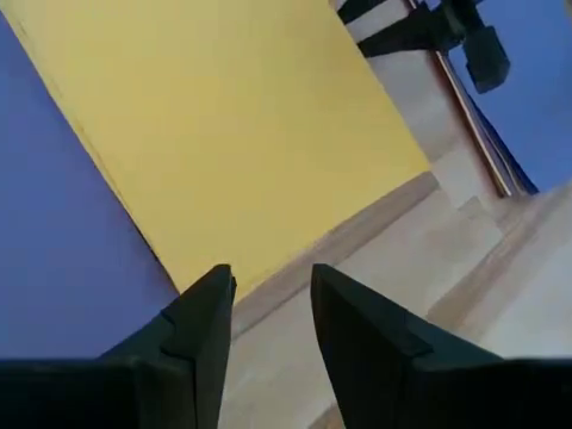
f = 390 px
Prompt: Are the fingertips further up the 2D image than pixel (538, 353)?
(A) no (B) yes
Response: B

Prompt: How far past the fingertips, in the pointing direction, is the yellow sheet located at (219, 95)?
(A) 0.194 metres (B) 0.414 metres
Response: A

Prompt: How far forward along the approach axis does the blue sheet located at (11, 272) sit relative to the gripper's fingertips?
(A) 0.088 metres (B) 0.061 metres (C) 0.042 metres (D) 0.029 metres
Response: A

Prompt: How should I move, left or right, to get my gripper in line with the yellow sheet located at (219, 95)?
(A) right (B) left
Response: B

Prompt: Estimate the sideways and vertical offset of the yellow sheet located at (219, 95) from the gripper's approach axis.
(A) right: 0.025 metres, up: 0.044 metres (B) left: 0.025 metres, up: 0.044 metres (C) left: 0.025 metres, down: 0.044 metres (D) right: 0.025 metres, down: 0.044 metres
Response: B

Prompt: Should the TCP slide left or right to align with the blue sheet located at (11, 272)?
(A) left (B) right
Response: A

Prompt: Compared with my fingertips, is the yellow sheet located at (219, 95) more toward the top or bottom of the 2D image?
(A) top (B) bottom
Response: A

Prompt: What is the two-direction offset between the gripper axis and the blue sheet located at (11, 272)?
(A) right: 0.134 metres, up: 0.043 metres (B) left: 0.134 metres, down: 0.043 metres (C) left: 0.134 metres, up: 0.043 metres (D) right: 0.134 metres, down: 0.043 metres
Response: B

